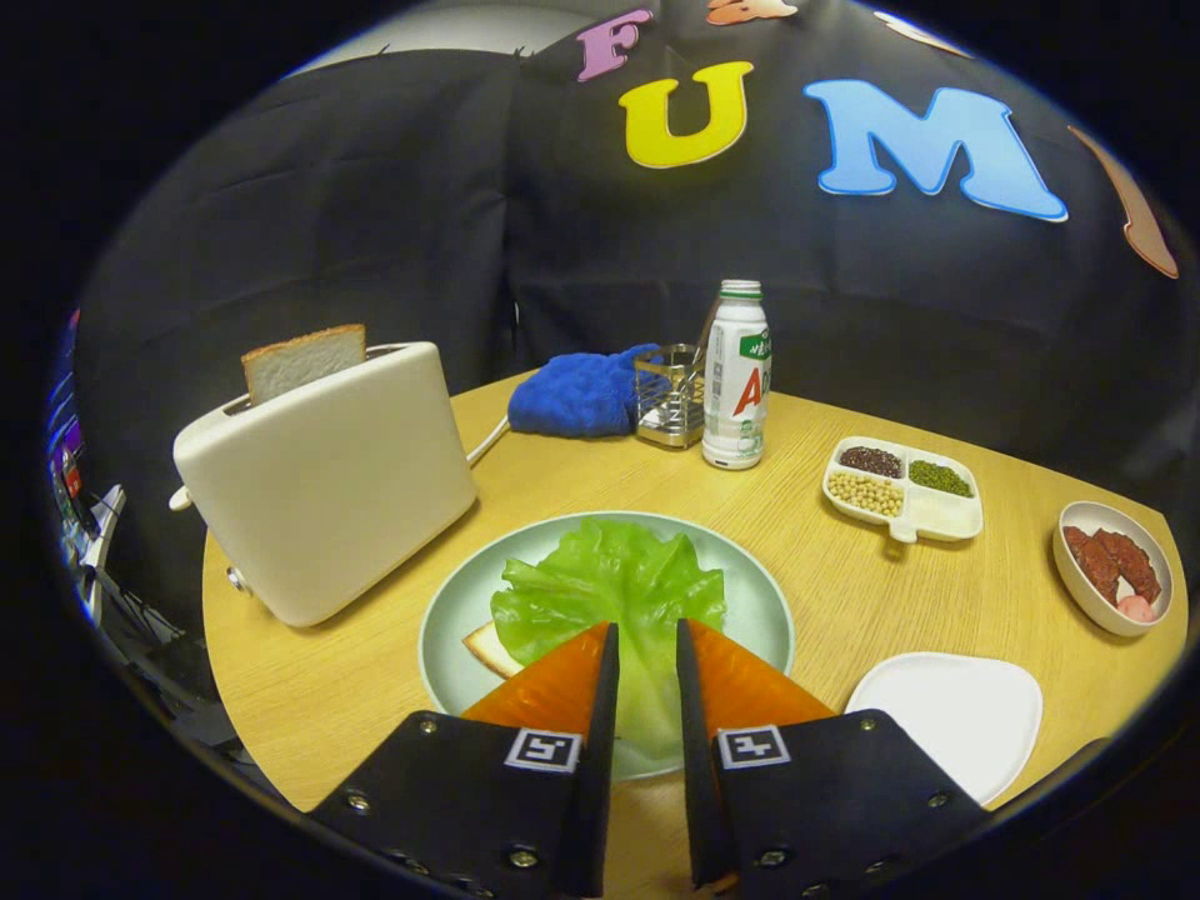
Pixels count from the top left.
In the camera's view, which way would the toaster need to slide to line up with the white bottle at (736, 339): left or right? right
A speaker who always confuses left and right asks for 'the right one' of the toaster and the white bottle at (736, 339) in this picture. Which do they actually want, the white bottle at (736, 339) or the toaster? the toaster
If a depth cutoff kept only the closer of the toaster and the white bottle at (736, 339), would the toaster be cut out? no
